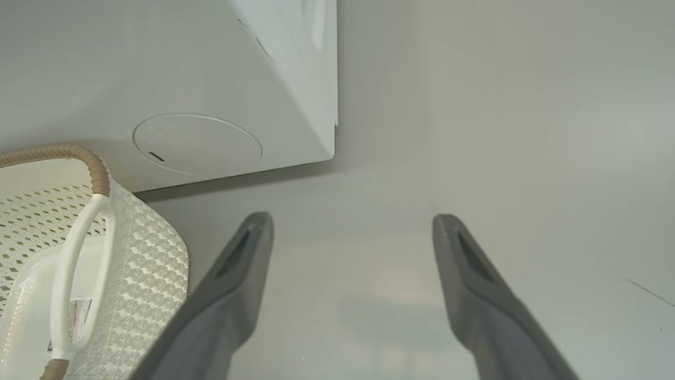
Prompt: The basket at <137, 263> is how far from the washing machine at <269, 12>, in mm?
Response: 224 mm

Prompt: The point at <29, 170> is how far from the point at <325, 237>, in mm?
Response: 282 mm

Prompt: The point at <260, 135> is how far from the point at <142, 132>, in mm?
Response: 102 mm

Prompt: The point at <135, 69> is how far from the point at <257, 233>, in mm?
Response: 251 mm

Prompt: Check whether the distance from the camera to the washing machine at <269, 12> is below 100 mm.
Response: no

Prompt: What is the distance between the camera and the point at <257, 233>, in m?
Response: 0.100 m

